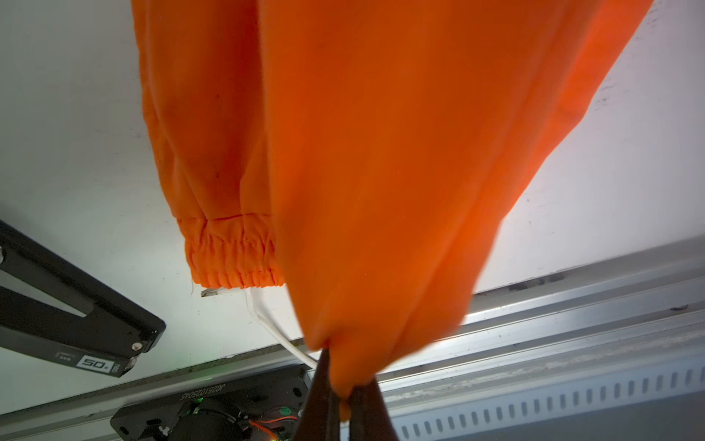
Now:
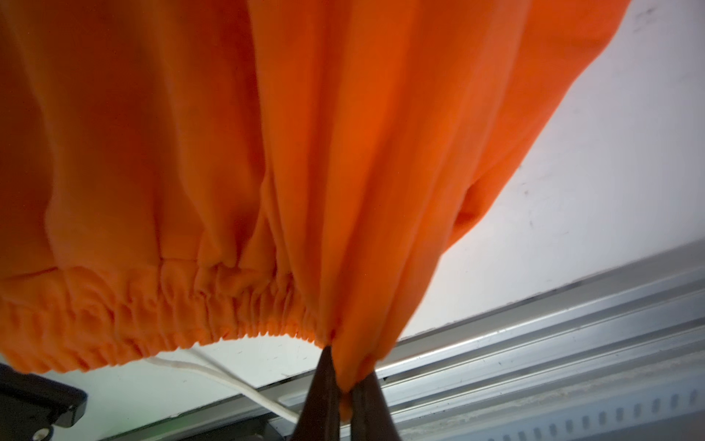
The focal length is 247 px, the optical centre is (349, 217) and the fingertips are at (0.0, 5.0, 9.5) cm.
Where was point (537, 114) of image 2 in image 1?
[540, 157]
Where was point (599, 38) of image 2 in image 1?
[578, 112]
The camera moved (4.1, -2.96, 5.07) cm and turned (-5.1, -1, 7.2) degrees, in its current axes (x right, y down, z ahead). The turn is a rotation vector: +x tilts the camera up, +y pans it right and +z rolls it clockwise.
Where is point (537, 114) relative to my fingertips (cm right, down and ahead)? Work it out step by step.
Same point in image 1: (540, 157)
Lens distortion: small
With the camera's turn undone = (540, 157) rotated by (5.1, 1, -7.2) degrees = (542, 107)
Parallax in y = 107 - 114 = -7 px, too small to triangulate
Depth ≈ 8.8 cm
Right of the camera ≈ 6.7 cm
Down from the camera ≈ -3.5 cm
Offset = (right, down, depth) - fingertips = (6.7, -3.5, 8.8) - (0.0, 5.0, 9.5) = (6.7, -8.5, -0.7) cm
Between the fingers? no
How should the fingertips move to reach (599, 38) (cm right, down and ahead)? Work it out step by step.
Same point in image 1: (578, 112)
Lens distortion: small, but non-square pixels can throw off triangulation
Depth ≈ 7.8 cm
Right of the camera ≈ 7.9 cm
Down from the camera ≈ -5.3 cm
Offset = (right, down, depth) - fingertips = (7.9, -5.3, 7.8) - (0.0, 5.0, 9.5) = (7.9, -10.3, -1.7) cm
Between the fingers? no
